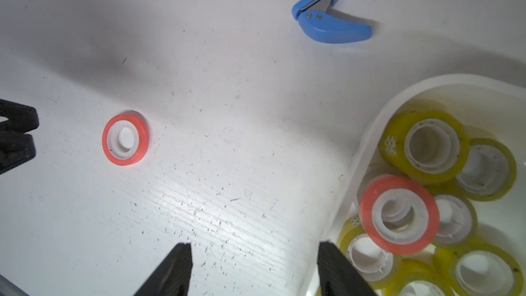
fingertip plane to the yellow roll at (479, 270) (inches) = 2
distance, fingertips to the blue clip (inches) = 7
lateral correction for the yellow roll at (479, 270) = right
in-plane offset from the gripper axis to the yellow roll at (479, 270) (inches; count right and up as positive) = 7, -4
